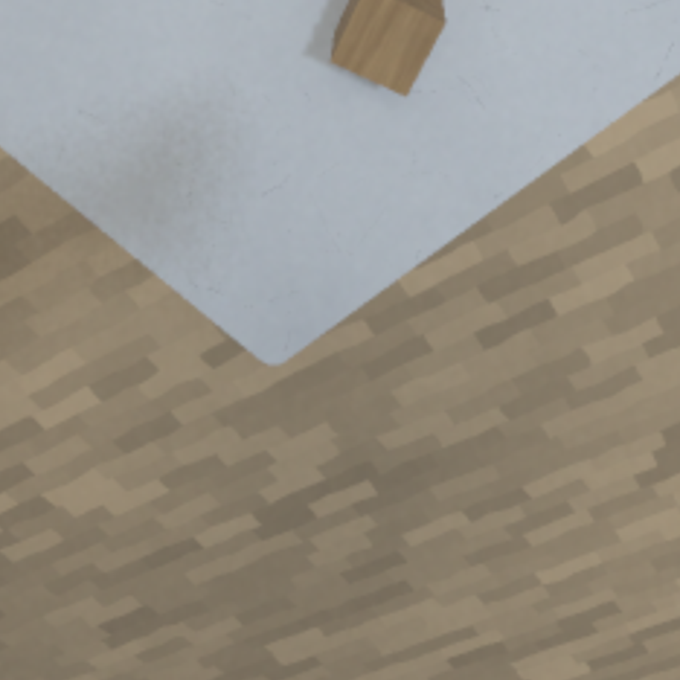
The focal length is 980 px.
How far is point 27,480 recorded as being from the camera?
58.5 cm

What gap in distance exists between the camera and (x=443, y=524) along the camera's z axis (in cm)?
59.5

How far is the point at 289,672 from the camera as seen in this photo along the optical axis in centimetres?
69.1

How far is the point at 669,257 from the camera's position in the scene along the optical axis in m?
0.47

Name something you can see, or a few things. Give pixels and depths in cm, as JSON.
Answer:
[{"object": "cube", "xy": [387, 27], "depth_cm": 37.5}]
